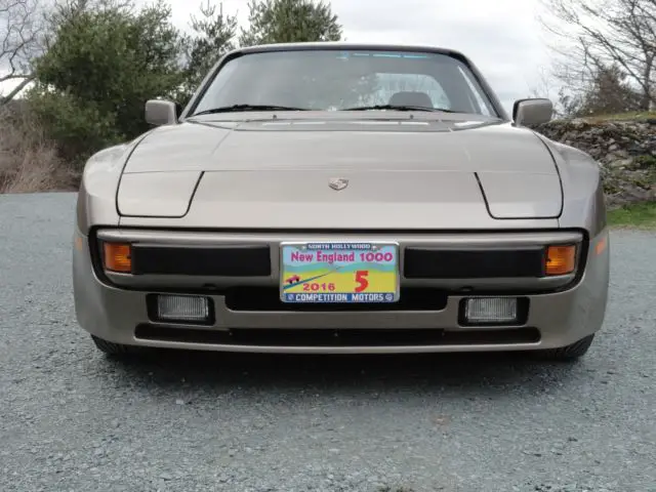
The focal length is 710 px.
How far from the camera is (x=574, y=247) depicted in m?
2.15

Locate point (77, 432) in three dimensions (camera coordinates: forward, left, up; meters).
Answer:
(2.03, 0.72, -0.53)

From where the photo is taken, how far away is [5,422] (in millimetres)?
2113

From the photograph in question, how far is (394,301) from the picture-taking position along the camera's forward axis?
6.89ft

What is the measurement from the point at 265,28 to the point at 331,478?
2351 cm

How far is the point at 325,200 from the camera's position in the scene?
2145 mm

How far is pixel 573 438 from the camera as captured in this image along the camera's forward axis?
200 centimetres

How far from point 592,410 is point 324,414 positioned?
851 millimetres

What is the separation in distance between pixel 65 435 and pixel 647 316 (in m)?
2.81

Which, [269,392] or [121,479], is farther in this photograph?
[269,392]

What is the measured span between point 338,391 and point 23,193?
12439mm

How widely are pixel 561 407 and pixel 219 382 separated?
1.13 metres

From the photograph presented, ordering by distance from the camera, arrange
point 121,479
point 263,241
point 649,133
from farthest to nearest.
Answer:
point 649,133 > point 263,241 > point 121,479

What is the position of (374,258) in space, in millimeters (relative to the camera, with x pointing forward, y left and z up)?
(2057, -136, -37)

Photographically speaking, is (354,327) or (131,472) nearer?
(131,472)

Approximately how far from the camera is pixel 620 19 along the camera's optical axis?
12617 millimetres

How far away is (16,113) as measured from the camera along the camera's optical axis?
57.9 ft

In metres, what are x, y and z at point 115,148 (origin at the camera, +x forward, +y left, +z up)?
(2.69, 0.81, 0.37)

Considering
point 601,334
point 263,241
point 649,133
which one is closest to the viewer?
point 263,241

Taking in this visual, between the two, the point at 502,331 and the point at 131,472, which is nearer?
the point at 131,472

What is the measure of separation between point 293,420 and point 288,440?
0.45ft

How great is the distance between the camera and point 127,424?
208cm

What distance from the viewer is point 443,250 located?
206cm
